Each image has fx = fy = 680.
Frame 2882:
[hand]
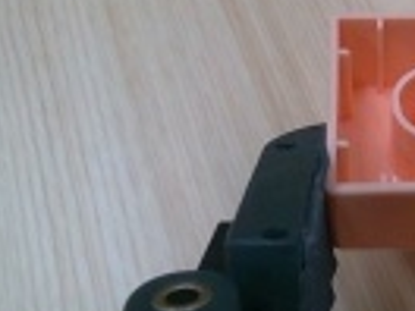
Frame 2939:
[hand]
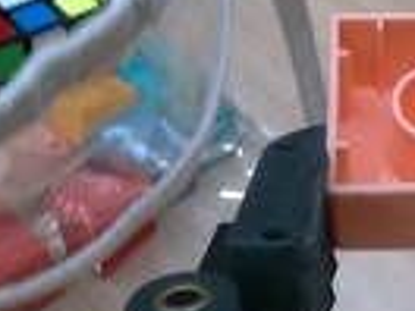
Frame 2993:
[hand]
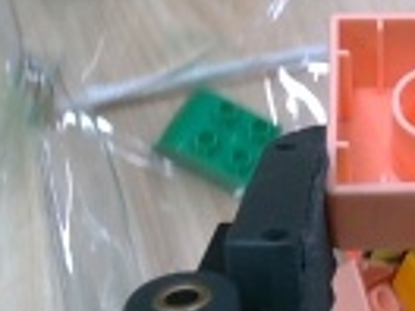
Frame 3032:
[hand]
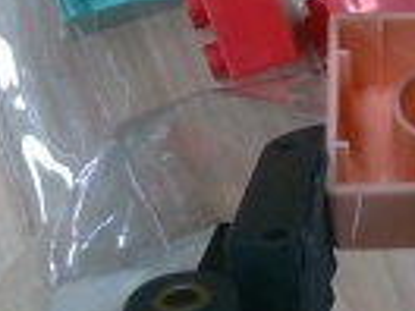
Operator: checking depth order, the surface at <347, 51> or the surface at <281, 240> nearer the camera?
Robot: the surface at <281, 240>
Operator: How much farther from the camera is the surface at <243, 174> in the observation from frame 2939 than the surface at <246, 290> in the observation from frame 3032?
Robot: 24.6 centimeters
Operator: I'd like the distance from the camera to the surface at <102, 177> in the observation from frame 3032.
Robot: 21.9 centimeters
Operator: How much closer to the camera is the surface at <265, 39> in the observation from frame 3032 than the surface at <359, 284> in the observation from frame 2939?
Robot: 9.2 centimeters
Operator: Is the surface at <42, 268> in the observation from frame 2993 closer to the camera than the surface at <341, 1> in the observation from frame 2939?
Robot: yep
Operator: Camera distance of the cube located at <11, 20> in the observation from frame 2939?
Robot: 30.5 centimeters
